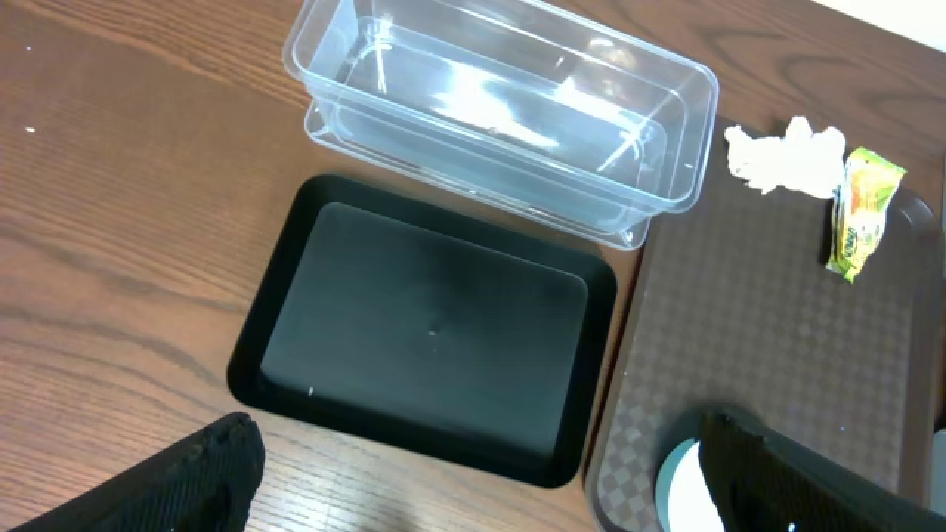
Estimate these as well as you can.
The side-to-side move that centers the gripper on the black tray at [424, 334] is 4.3 cm left.
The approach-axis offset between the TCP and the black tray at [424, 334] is 26.3 cm.
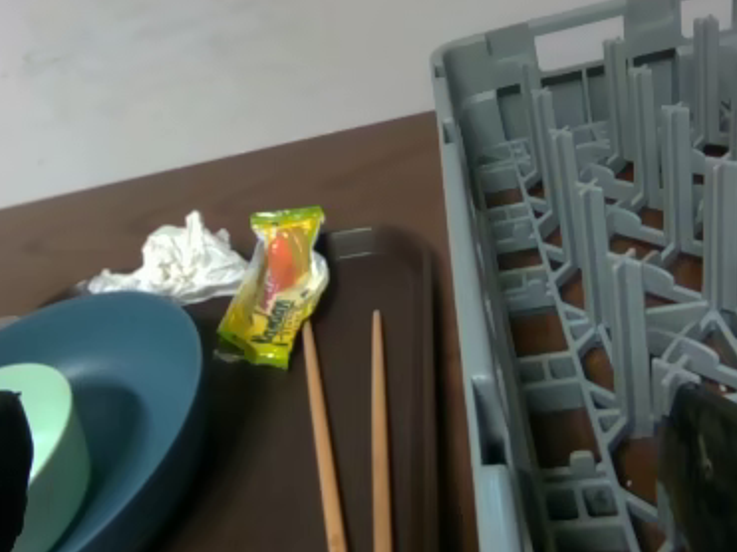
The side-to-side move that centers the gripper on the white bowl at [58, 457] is 12.5 cm left.
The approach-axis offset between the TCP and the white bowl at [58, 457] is 14.4 cm.
